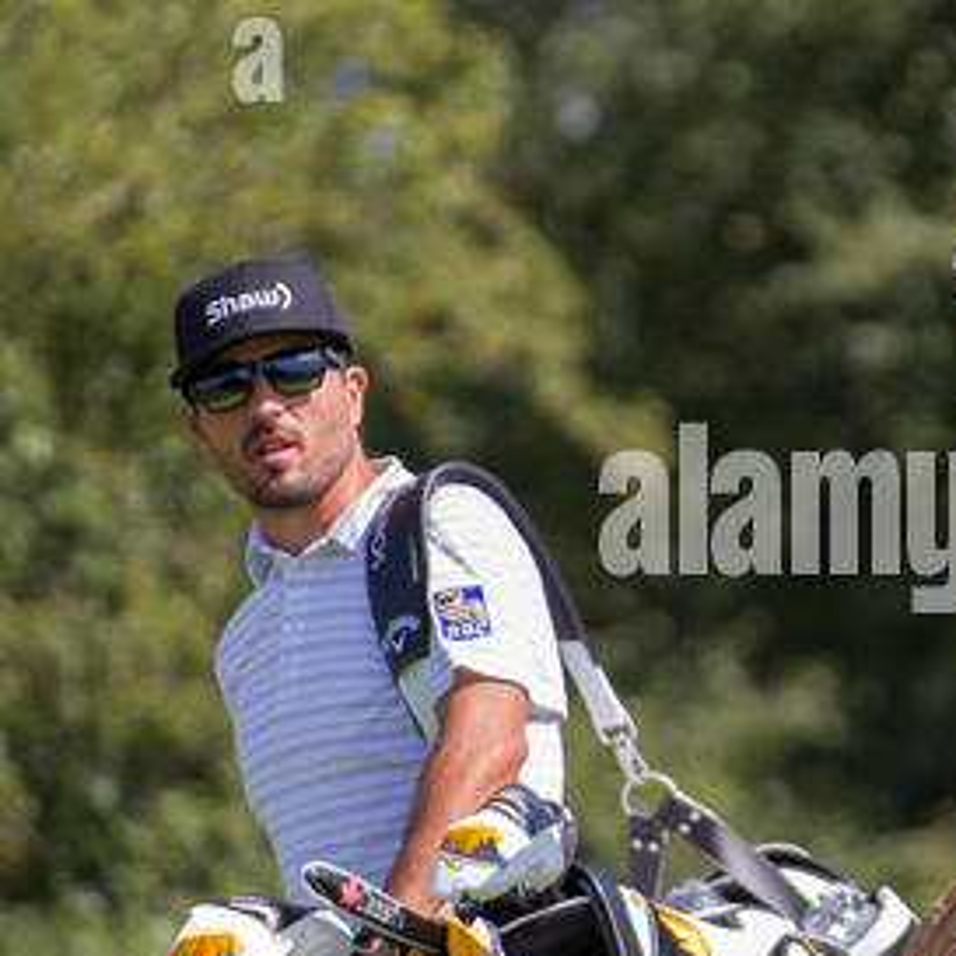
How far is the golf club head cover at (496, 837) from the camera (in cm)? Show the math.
Endpoints: (439, 849), (576, 848)
Actual size ≈ 15.5 cm
Apparent size = √((576 - 439)² + (849 - 848)²) = 137 px
Focal length ≈ 5780 px
Distance = focal length · actual size / apparent size = 5780 · 15.5 / 137 = 653.9 cm
